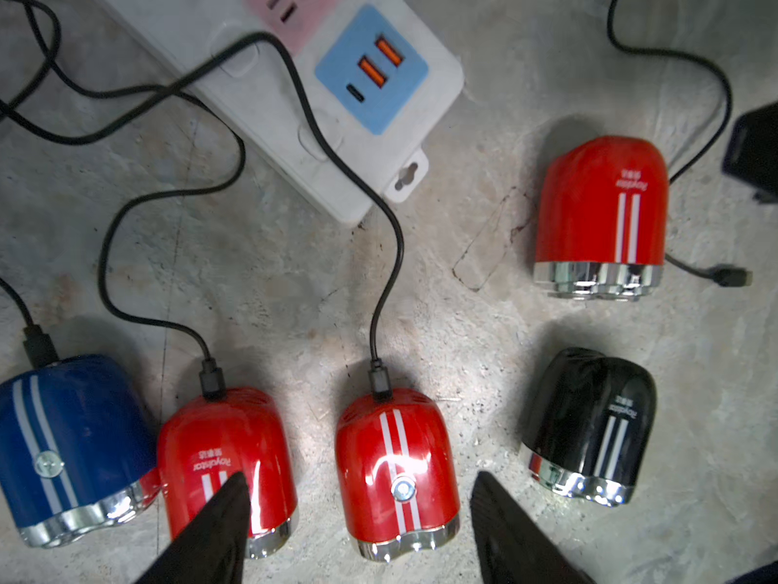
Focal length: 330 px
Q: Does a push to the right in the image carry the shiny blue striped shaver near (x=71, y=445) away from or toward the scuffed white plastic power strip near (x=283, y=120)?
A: Toward.
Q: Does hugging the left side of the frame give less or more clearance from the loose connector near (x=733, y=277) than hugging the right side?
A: More.
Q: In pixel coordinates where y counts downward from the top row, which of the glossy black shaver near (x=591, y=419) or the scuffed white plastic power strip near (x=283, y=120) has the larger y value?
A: The glossy black shaver.
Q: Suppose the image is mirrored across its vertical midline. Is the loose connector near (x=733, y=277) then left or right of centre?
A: Left.
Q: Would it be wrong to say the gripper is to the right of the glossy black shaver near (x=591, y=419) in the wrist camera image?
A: Yes.
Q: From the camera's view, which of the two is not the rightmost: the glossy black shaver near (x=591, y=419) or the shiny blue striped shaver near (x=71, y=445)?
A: The shiny blue striped shaver.
